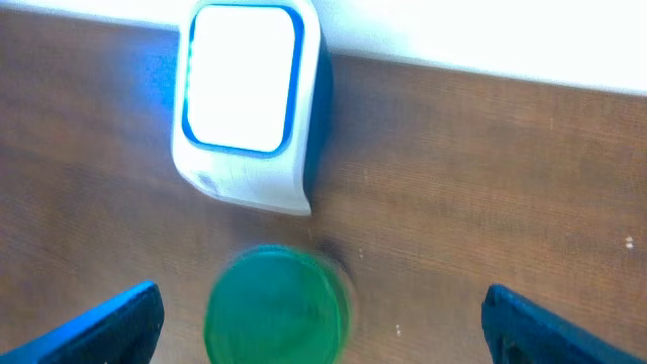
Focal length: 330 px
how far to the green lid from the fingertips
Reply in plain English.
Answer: The distance from the fingertips to the green lid is 0.062 metres.
